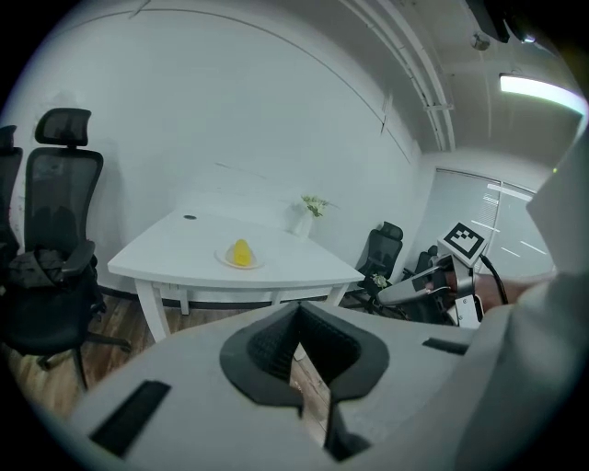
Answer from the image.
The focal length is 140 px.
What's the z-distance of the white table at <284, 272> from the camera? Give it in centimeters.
45.9 cm
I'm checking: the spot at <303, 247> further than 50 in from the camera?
No
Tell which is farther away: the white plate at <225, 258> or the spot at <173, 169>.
The spot at <173, 169>
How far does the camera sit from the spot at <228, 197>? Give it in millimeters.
808 mm
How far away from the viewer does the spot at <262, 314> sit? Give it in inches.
3.4 in
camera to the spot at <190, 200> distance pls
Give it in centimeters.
70.6 cm
